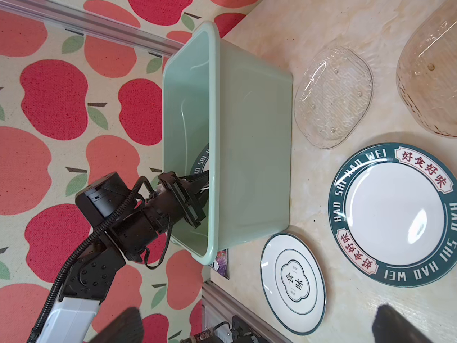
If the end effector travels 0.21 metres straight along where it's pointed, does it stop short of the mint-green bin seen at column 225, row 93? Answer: yes
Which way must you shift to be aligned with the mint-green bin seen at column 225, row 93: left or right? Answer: left
